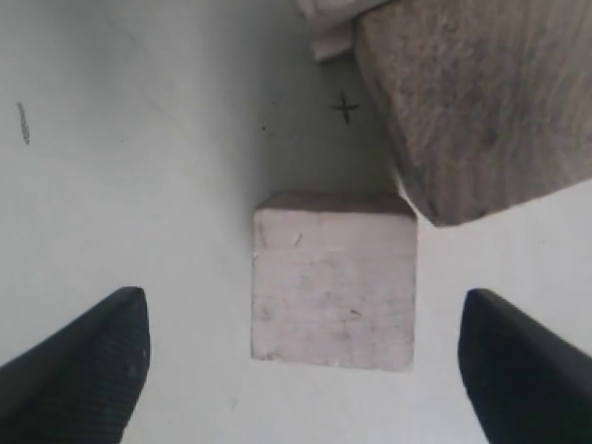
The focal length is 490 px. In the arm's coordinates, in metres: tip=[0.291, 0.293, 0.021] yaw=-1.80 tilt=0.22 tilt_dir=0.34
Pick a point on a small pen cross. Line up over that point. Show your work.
Small pen cross: at (343, 106)
Going straight down, the gripper lands at: (309, 324)
Error right in the image ≈ 0.005 m
Error up in the image ≈ 0.054 m
Image right, in the arm's axes = (cos(yaw), sin(yaw)) = (cos(-1.80), sin(-1.80)) = (-0.227, -0.974)
Image up, in the arm's axes = (-sin(yaw), cos(yaw)) = (0.974, -0.227)
Move = error right · image right + error up · image up = 0.005 · (-0.227, -0.974) + 0.054 · (0.974, -0.227) = (0.051, -0.017) m
Target = tip + move = (0.291, 0.293) + (0.051, -0.017) = (0.342, 0.276) m
Distance to move = √(0.051² + (-0.017)²) = 0.054 m
Lined up before the move (within 0.02 m)? 0.054 ≥ 0.02, so no
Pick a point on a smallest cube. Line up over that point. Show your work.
Smallest cube: at (334, 280)
Going straight down, the gripper lands at: (309, 324)
Error right in the image ≈ 0.006 m
Error up in the image ≈ 0.011 m
Image right, in the arm's axes = (cos(yaw), sin(yaw)) = (cos(-1.80), sin(-1.80)) = (-0.227, -0.974)
Image up, in the arm's axes = (-sin(yaw), cos(yaw)) = (0.974, -0.227)
Move = error right · image right + error up · image up = 0.006 · (-0.227, -0.974) + 0.011 · (0.974, -0.227) = (0.009, -0.008) m
Target = tip + move = (0.291, 0.293) + (0.009, -0.008) = (0.300, 0.285) m
Distance to move = √(0.009² + (-0.008)²) = 0.012 m
Lined up before the move (within 0.02 m)? 0.012 < 0.02, so yes
